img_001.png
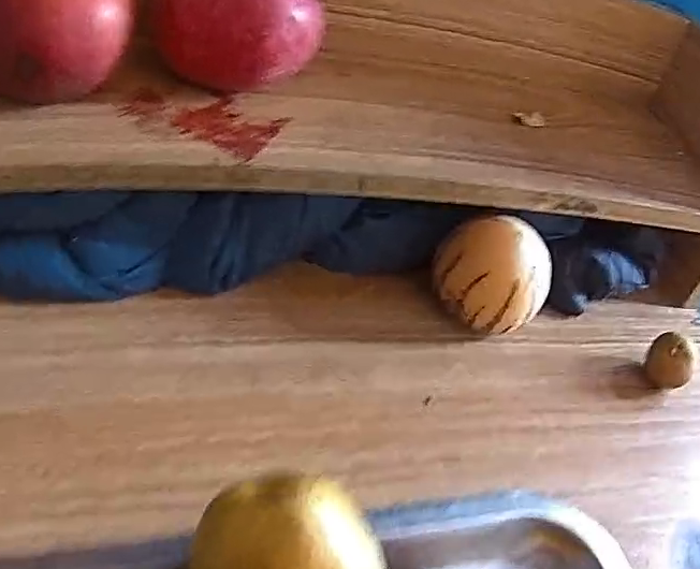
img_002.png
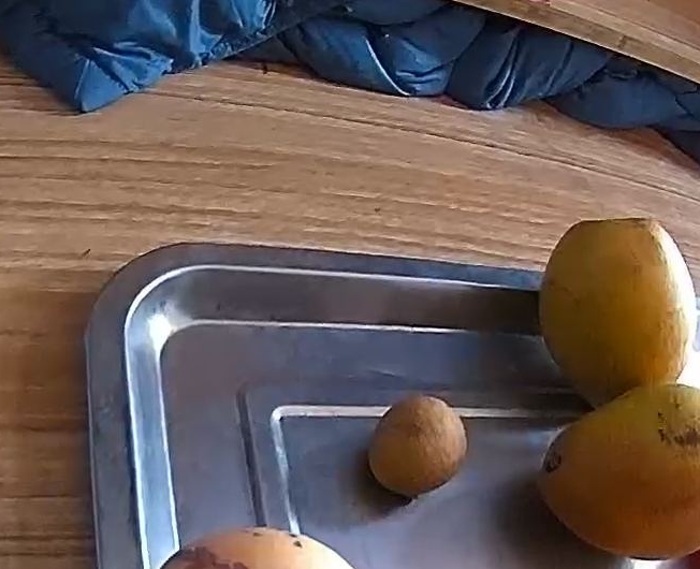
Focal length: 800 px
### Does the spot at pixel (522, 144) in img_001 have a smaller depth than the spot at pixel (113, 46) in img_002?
no

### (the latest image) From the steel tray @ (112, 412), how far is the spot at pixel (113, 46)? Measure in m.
0.17 m

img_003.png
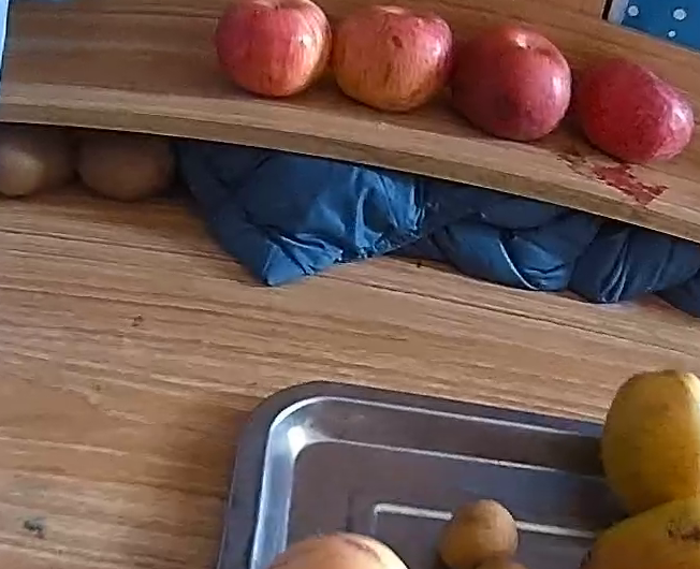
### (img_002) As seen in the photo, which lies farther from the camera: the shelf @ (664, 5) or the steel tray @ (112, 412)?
the shelf

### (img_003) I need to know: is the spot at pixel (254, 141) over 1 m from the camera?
no

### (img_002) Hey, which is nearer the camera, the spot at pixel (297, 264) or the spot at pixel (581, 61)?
the spot at pixel (297, 264)

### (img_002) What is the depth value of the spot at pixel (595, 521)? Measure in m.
0.21 m

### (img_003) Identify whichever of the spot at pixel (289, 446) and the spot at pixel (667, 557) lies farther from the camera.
the spot at pixel (289, 446)

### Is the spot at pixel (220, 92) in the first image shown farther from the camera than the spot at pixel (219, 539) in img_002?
yes

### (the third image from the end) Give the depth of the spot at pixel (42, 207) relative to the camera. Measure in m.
0.29 m

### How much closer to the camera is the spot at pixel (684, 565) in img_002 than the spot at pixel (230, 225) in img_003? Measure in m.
0.18 m

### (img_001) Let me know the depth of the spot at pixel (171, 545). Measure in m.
0.23 m

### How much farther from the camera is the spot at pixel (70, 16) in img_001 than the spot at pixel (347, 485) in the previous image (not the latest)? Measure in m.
0.05 m

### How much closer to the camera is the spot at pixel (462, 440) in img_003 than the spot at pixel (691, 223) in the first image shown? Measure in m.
0.06 m

